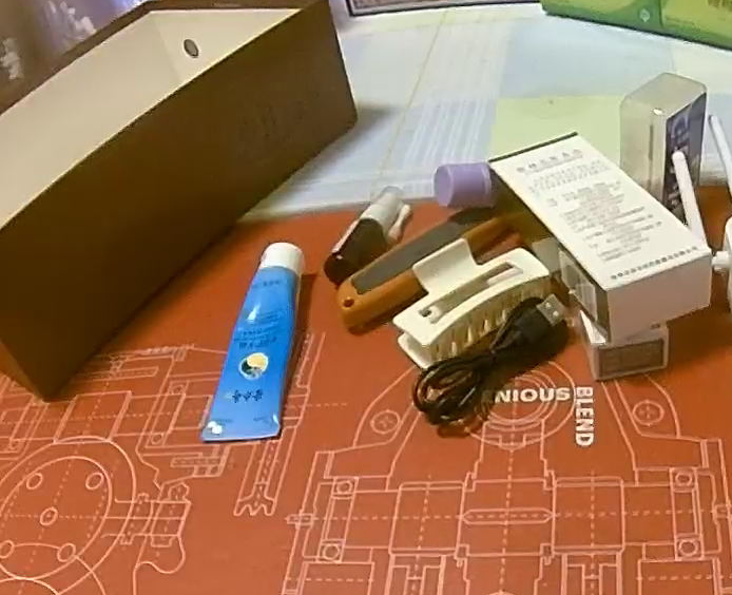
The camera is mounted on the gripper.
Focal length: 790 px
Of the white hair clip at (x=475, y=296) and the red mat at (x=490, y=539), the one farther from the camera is the white hair clip.
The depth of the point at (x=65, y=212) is 46.8 centimeters.
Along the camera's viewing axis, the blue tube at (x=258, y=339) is 46.1 centimeters out.
